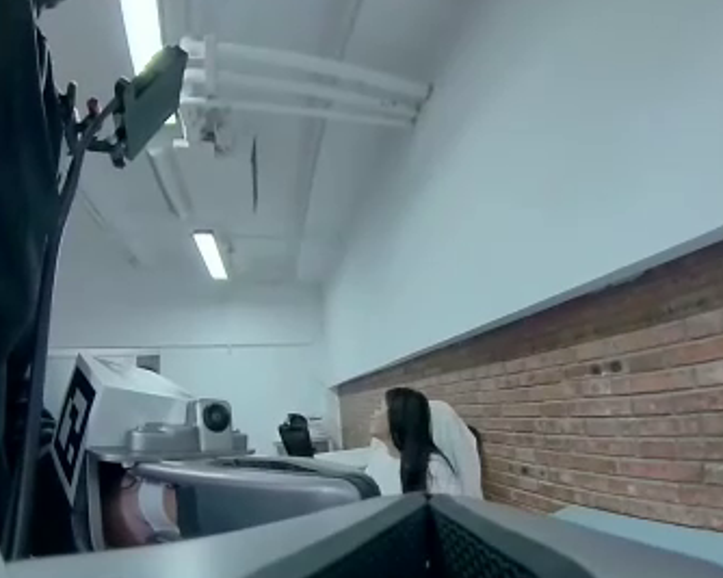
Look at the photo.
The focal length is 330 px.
the surface at 364,79 distance to camera - 1.71 m.
depth reading for the surface at 314,314 - 5.03 m.
camera range to the surface at 224,200 - 2.76 m.
straight-line distance the surface at 364,79 to the surface at 224,200 - 1.61 m.
the surface at 386,143 distance from lens - 2.47 m.
distance from camera to the surface at 191,193 - 2.62 m.
depth of the surface at 384,349 - 2.31 m.
